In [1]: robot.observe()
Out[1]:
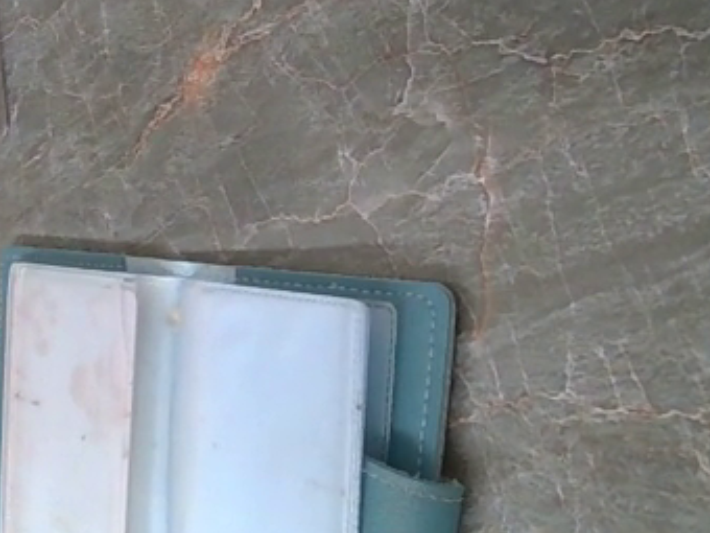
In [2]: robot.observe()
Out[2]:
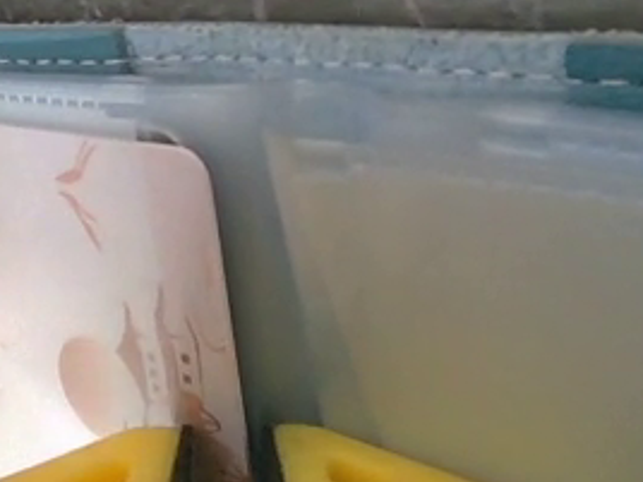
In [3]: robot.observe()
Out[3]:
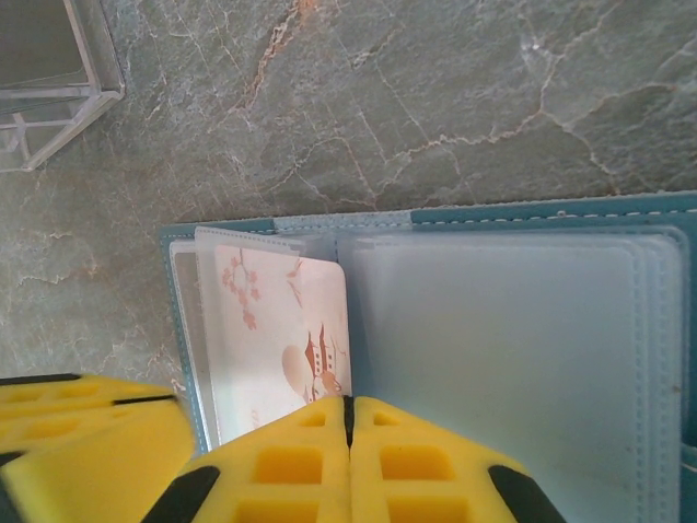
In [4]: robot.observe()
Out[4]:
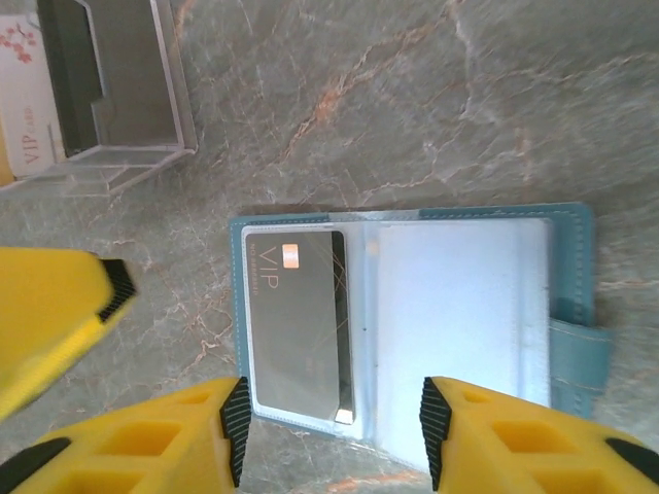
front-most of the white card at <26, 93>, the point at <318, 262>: point at <318, 262>
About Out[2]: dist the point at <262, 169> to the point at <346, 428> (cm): 2.6
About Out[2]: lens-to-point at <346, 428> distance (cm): 9.1
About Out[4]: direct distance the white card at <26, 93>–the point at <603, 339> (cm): 29.3
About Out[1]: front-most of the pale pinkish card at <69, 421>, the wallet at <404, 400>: wallet
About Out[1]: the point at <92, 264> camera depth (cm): 23.1
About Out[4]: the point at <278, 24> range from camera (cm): 19.1
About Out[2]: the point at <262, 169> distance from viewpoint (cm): 8.4
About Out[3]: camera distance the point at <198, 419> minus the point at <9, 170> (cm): -4.1
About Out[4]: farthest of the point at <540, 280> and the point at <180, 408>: point at <540, 280>
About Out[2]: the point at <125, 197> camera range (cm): 9.1
